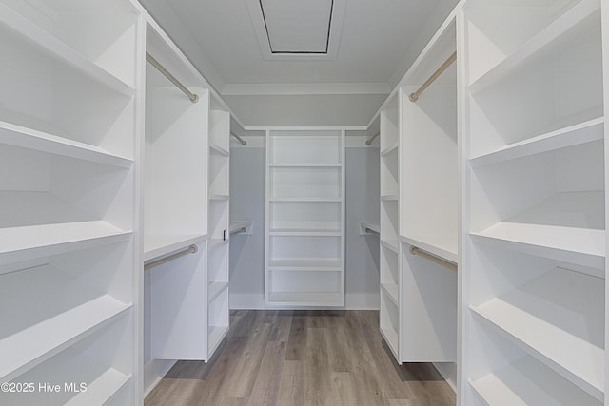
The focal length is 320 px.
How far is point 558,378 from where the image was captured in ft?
3.14

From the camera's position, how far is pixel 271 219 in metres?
3.14

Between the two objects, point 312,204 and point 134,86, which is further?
point 312,204

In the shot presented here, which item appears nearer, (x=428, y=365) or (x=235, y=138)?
(x=428, y=365)

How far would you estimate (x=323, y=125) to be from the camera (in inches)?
128

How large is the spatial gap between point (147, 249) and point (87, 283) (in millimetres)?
269

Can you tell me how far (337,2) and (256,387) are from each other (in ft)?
7.78

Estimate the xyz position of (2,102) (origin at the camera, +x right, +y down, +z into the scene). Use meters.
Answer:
(-0.90, -0.30, 0.94)

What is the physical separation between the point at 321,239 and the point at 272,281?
0.64m

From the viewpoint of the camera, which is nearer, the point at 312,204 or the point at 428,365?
the point at 428,365

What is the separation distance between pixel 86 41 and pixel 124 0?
0.70ft

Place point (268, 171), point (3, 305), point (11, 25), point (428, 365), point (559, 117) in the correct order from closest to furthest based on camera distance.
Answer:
point (11, 25) → point (3, 305) → point (559, 117) → point (428, 365) → point (268, 171)

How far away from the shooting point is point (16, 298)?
3.01 ft

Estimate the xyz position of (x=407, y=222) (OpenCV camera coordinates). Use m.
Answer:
(0.62, 0.12, 1.89)

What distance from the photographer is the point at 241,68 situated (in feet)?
9.57

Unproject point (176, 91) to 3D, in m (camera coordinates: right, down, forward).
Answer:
(-0.77, -0.67, 1.90)

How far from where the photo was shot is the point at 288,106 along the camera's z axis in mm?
3260

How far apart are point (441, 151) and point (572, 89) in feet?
2.94

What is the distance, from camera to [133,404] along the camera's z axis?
3.70ft

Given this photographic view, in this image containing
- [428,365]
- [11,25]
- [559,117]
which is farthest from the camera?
[428,365]

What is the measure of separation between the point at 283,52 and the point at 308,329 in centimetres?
234

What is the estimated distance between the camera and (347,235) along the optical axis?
3.23 m

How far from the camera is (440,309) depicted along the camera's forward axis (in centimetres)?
187
